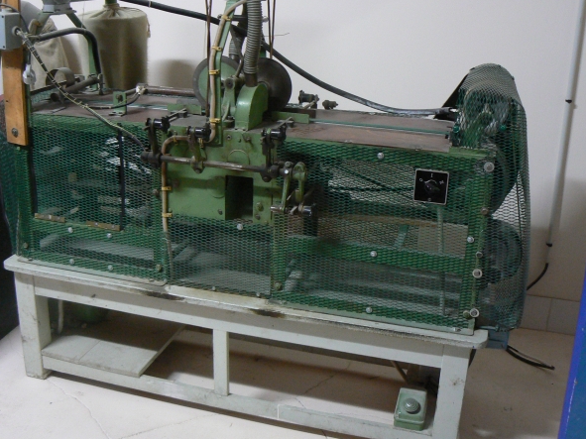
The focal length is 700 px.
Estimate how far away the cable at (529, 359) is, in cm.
307.5
